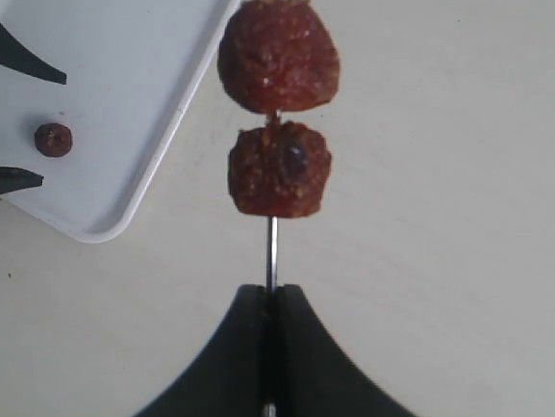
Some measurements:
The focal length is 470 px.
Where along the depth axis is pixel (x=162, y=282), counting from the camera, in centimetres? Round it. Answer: 34 cm.
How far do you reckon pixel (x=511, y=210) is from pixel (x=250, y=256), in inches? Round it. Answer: 7 in.
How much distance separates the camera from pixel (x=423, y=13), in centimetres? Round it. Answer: 32 cm.
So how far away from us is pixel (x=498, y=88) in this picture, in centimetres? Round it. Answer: 31 cm.
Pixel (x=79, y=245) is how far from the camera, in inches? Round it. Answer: 14 in.
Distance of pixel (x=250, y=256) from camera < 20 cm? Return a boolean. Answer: False
